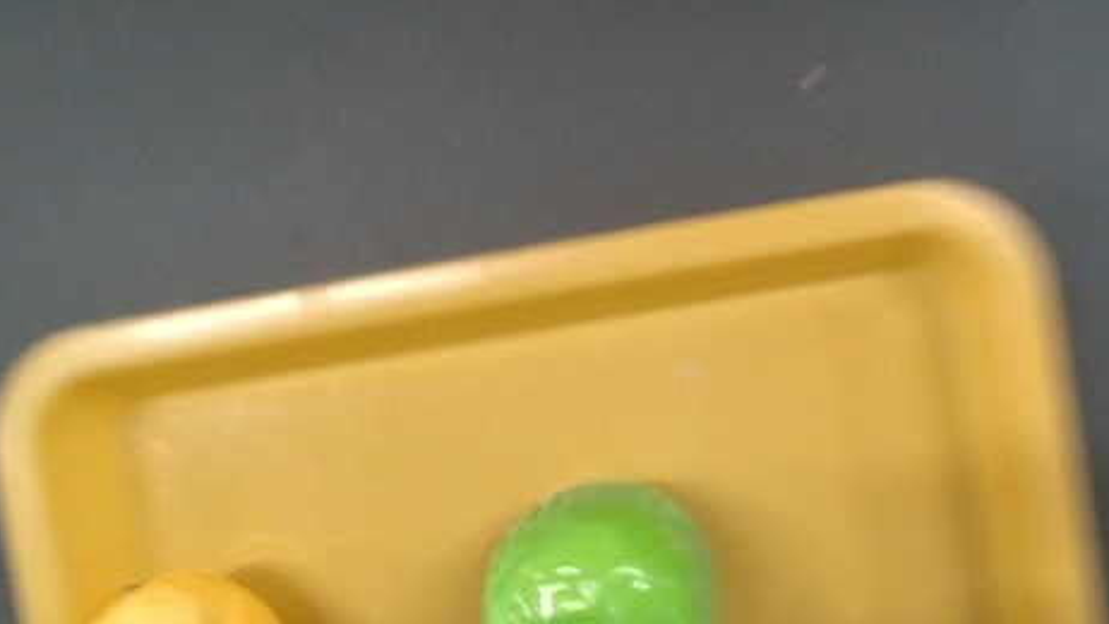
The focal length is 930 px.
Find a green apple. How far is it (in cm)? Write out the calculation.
Position in the image: (598, 613)
Edges: (483, 615), (716, 615)
Apparent span = 716 − 483 = 233 px
Real span ≈ 6.3 cm
Distance = focal length × real span ÷ apparent span = 930 × 6.3 ÷ 233 = 25.1 cm
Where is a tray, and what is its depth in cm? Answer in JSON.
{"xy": [874, 450], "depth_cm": 30.5}
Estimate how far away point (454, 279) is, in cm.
28.6
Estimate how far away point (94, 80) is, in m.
0.314
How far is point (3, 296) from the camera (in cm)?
31.7
